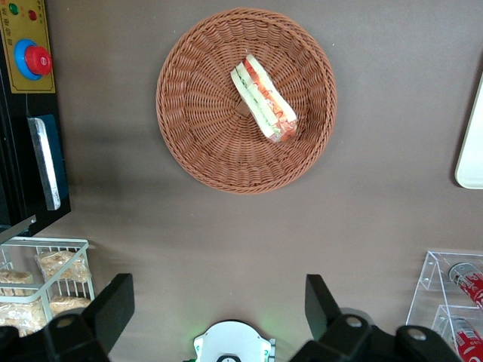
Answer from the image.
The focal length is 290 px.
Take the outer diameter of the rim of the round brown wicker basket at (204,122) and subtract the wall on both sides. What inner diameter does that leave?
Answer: approx. 0.273 metres
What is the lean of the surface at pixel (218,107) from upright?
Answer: approx. 85°
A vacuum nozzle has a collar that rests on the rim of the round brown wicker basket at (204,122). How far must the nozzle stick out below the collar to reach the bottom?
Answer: approx. 0.046 metres
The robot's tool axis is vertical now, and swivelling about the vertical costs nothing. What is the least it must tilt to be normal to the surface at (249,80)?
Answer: approx. 52°
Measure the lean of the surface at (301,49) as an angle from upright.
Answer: approx. 26°
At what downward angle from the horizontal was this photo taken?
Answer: approx. 71°
